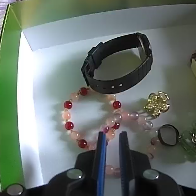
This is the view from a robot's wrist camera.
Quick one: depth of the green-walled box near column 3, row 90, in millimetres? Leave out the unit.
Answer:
119
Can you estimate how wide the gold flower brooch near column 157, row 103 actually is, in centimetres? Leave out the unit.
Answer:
2.5
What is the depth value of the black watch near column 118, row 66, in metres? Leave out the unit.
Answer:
0.202
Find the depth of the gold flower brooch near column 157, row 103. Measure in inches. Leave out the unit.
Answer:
6.7
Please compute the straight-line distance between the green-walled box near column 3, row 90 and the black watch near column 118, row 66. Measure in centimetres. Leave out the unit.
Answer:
11.9
